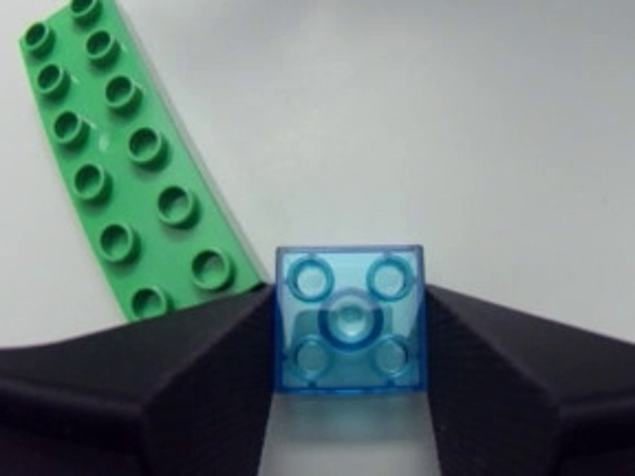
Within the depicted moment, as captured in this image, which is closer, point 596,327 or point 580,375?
point 580,375

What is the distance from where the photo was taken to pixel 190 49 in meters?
0.131

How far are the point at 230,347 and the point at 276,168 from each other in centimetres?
6.4

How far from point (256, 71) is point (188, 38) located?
0.079 ft

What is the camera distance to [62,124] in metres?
0.109

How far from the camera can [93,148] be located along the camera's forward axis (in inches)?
4.25

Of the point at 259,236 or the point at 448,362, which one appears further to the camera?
the point at 259,236

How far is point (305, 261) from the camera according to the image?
0.103 meters

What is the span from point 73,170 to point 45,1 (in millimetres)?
79

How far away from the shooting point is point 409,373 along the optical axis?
3.82 inches

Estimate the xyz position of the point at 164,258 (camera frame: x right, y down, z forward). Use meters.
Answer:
(-0.033, 0.005, 0.104)

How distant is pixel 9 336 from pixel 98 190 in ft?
0.197

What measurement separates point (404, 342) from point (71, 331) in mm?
88

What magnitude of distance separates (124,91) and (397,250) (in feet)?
0.243

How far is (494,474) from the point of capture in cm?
5.3

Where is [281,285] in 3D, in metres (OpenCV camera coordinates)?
(-0.007, 0.010, 0.102)

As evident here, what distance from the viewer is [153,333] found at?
6.7 cm

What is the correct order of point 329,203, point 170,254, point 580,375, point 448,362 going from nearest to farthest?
point 580,375
point 448,362
point 170,254
point 329,203

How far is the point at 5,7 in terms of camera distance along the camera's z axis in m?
0.138

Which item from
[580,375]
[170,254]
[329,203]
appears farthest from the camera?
[329,203]

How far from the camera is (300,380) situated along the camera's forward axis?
0.100 meters

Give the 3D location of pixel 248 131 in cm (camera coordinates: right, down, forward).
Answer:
(-1.8, -2.7, 12.7)

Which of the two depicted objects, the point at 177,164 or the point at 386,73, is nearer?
the point at 177,164
